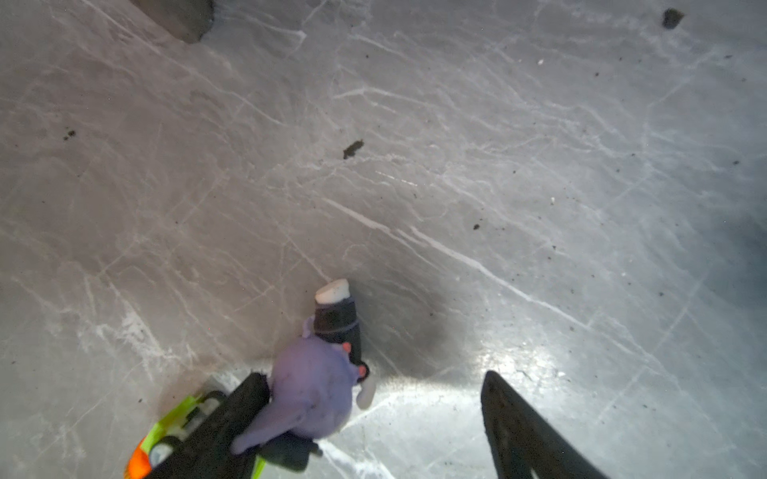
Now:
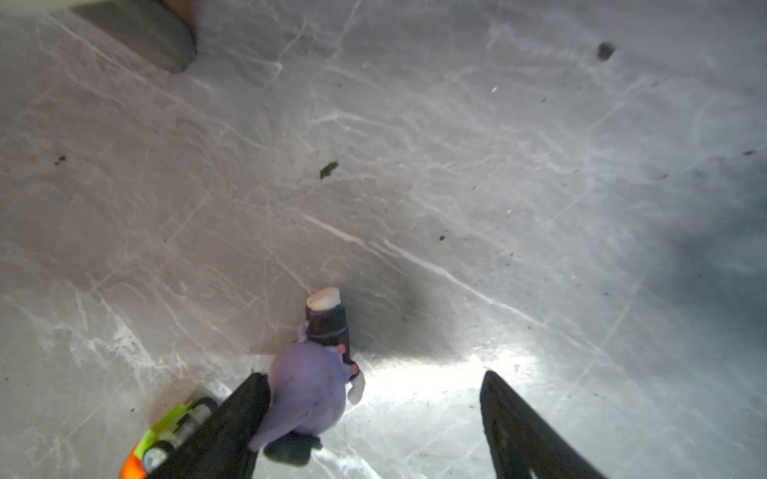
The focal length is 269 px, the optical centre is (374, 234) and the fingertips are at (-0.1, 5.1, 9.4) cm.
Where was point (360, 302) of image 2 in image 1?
[384, 295]
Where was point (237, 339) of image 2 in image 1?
[250, 330]
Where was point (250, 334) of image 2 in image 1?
[264, 325]
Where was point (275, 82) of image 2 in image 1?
[297, 53]
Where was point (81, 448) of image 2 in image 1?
[87, 437]
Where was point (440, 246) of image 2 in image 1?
[474, 236]
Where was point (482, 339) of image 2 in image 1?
[517, 339]
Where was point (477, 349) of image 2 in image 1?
[512, 350]
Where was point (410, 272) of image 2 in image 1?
[440, 264]
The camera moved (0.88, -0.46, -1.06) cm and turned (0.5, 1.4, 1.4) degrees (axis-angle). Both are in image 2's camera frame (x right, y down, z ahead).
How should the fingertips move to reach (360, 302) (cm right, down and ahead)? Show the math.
Match in image 1: (384, 295)
Lens distortion: small
Without the rotation = (384, 295) rotated by (-0.5, -1.4, -1.4) degrees = (379, 297)
Disparity in x = 379 − 360 = 19 px
Pixels from centre = 379 − 374 = 5 px
Depth = (focal length × move right − pixels from centre × move ahead) / disparity = (269 × 0.88 − 5 × (-1.06)) / 19 = (236.72 − (-5.3)) / 19 = 242.02 / 19 = 12.7 cm
Right of the camera ≈ -0.6 cm
Down from the camera ≈ 3.0 cm
Offset = (right, down, depth) − fingertips = (-0.6, 3.0, 12.7) − (-0.1, 5.1, 9.4) = (-0.5, -2.1, 3.3) cm
Would closing now pinch that exact spot? no
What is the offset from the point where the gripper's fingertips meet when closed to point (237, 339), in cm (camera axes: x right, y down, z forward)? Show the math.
Match in image 1: (250, 330)
Lens distortion: small
Without the rotation = (250, 330) rotated by (-0.5, -1.4, -1.4) degrees = (244, 337)
Disparity in x = 244 − 237 = 7 px, too small to triangulate
Depth by eye ≈ 13.6 cm
Right of the camera ≈ -6.9 cm
Down from the camera ≈ 5.0 cm
Offset = (right, down, depth) − fingertips = (-6.9, 5.0, 13.6) − (-0.1, 5.1, 9.4) = (-6.8, -0.1, 4.2) cm
Would closing now pinch that exact spot? no
